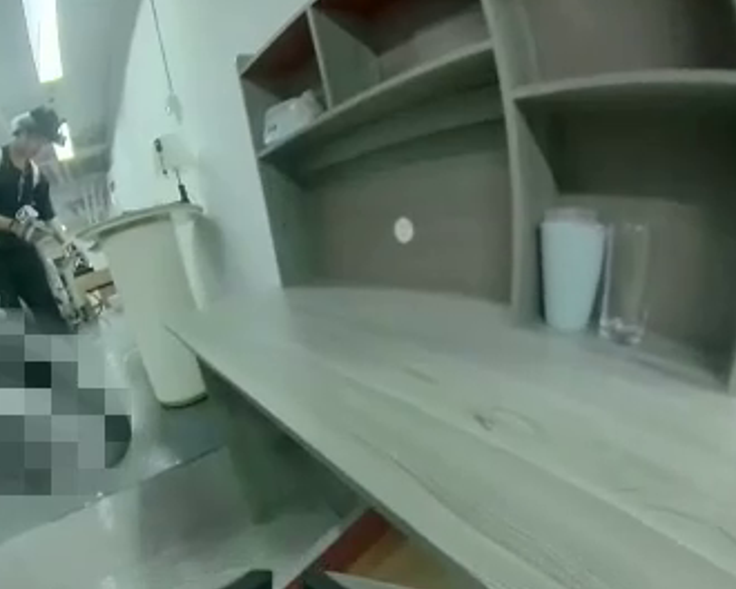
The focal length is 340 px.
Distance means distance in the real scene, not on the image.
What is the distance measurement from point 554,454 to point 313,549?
0.670ft

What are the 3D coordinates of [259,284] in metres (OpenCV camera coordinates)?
(-0.402, -0.050, 1.252)

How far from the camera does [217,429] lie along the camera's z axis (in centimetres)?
97.2

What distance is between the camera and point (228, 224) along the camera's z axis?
1.35 meters

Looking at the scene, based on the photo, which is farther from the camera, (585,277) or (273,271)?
(273,271)

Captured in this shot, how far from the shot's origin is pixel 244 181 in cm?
117.3

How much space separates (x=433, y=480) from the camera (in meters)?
0.18

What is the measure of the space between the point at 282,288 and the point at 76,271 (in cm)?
141.6

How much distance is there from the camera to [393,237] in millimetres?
737

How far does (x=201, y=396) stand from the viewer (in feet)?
3.95

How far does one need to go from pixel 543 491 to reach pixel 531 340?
250mm

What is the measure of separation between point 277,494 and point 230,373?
2.489 feet

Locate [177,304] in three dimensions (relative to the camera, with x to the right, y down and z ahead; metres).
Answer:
(-0.703, 0.005, 1.146)

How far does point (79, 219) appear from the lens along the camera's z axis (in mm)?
3867

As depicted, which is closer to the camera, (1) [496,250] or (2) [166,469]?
(1) [496,250]

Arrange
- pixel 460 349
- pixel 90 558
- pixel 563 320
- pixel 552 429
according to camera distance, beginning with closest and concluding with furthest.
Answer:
pixel 552 429 < pixel 460 349 < pixel 563 320 < pixel 90 558

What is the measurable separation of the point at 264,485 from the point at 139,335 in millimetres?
765

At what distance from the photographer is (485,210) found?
57.7cm

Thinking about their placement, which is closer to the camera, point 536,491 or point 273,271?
point 536,491

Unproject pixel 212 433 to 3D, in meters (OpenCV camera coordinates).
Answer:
(-0.502, 0.439, 0.946)

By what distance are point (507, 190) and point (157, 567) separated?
1.30 m

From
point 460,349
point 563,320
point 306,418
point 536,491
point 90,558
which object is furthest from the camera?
point 90,558

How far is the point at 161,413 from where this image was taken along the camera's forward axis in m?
1.08
